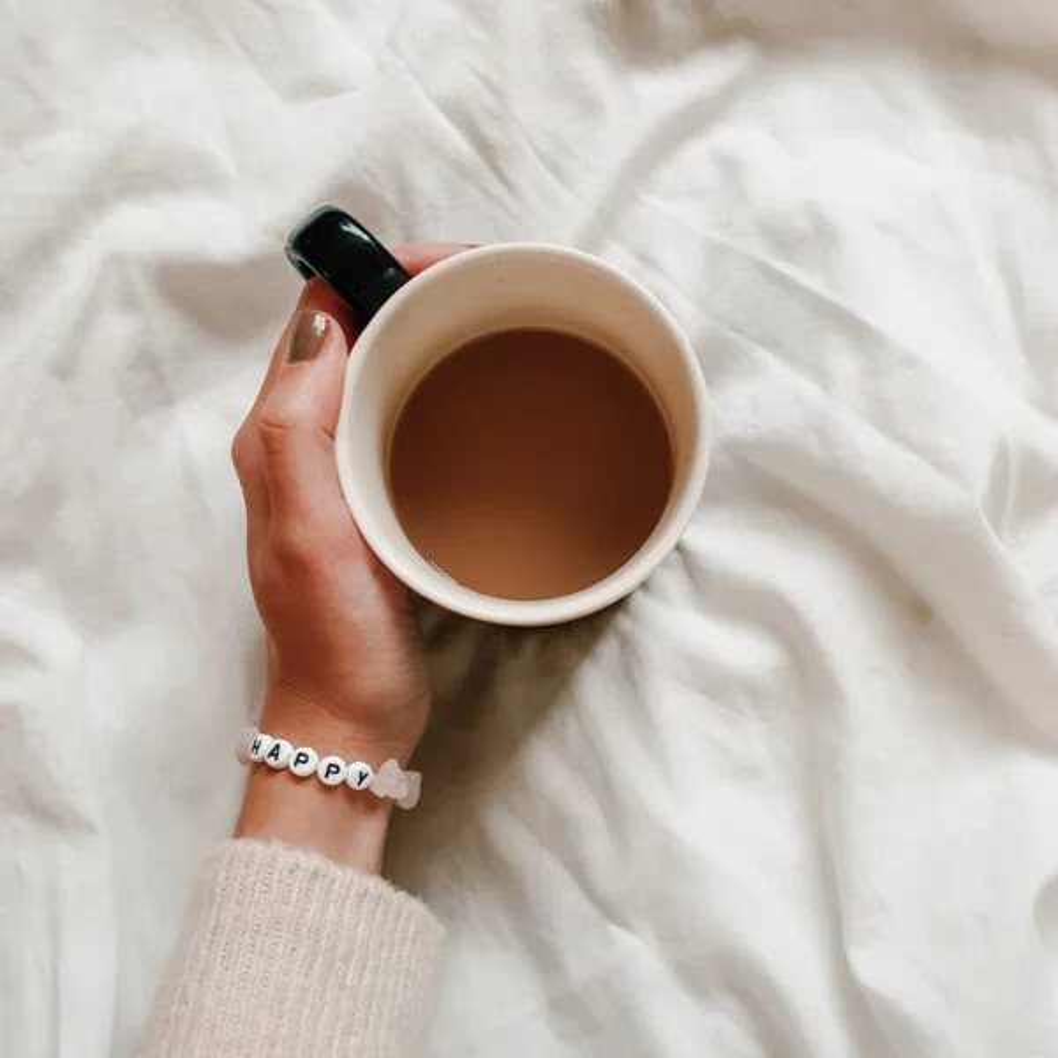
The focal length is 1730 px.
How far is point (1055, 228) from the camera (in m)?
0.481
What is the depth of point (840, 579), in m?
0.464
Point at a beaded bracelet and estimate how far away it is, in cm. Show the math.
Location: (334, 769)
Opposite edges: (244, 746), (418, 790)
Span in the image = sqrt((418 - 244)^2 + (790 - 746)^2) = 179 px
Actual span ≈ 4.5 cm
Distance from the camera = focal length * actual span / span in the image = 1730 * 4.5 / 179 = 43.5 cm
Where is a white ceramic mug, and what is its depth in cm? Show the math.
Location: (464, 320)
Opposite edges: (291, 238), (690, 517)
Span in the image = sqrt((690 - 291)^2 + (517 - 238)^2) = 487 px
Actual span ≈ 12.2 cm
Distance from the camera = focal length * actual span / span in the image = 1730 * 12.2 / 487 = 43.3 cm
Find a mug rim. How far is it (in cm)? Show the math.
Location: (586, 595)
Opposite edges: (452, 256), (586, 616)
Span in the image = sqrt((586 - 452)^2 + (616 - 256)^2) = 384 px
Actual span ≈ 9.2 cm
Distance from the camera = focal length * actual span / span in the image = 1730 * 9.2 / 384 = 41.4 cm
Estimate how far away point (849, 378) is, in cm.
47.1
